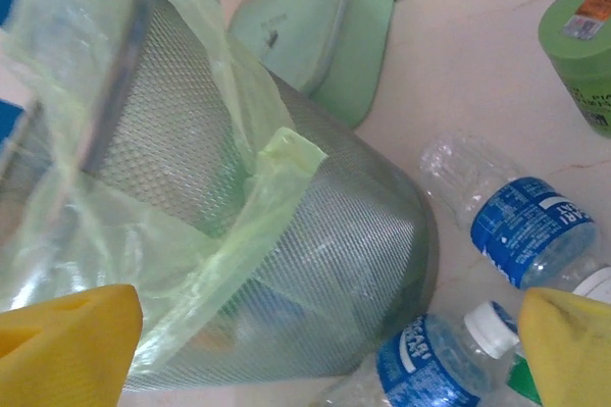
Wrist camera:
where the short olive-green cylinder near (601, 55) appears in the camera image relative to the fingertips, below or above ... above
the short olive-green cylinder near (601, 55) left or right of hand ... right
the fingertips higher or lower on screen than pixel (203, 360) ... higher
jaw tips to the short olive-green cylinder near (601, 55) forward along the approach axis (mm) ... 139
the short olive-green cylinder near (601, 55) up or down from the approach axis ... up
